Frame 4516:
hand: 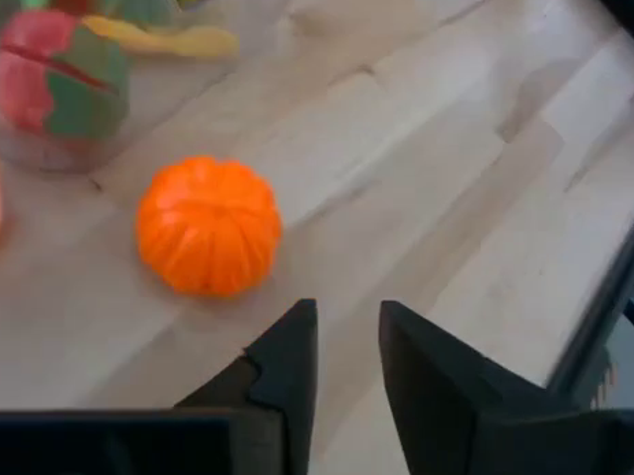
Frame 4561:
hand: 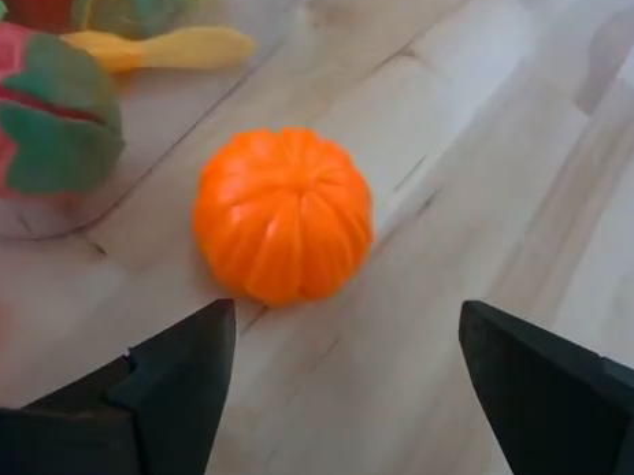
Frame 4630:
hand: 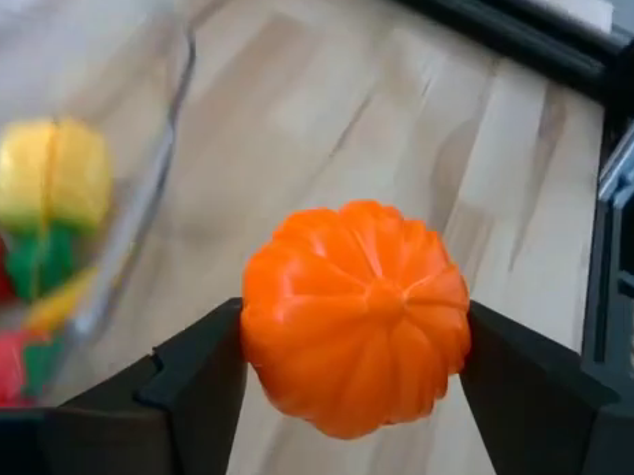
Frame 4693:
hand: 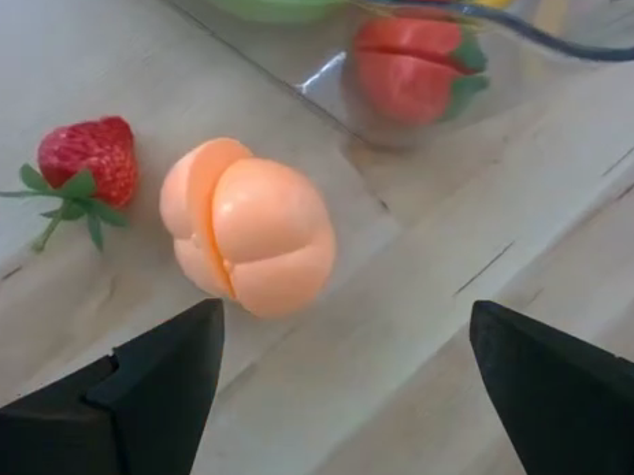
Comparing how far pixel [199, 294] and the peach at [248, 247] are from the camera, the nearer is the peach at [248, 247].
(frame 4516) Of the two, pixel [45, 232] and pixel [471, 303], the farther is pixel [471, 303].
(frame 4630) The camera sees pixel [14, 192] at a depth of 0.168 meters.
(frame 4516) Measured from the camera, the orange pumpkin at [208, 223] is 0.147 meters away.
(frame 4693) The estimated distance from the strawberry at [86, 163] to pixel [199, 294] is 0.061 meters.
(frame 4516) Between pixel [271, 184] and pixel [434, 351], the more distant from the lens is pixel [271, 184].
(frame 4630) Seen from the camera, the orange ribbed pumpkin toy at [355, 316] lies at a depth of 0.081 meters.
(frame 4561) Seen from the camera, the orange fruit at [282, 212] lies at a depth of 0.111 meters.
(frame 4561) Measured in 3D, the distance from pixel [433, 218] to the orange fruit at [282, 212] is 0.080 meters.
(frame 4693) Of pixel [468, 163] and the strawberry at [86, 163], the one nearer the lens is the strawberry at [86, 163].
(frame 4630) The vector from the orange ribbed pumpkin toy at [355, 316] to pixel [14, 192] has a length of 0.155 meters.
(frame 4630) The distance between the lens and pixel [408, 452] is 0.206 meters.
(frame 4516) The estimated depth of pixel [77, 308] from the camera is 0.156 meters.
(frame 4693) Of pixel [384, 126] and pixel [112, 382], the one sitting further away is pixel [384, 126].
